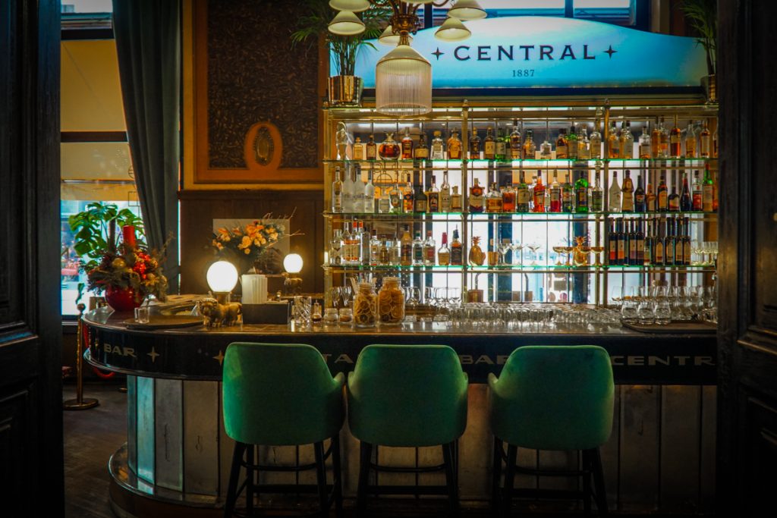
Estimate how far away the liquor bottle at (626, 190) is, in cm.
438.7
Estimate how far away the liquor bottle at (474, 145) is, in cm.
438.3
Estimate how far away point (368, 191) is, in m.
4.391
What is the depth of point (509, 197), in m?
4.316
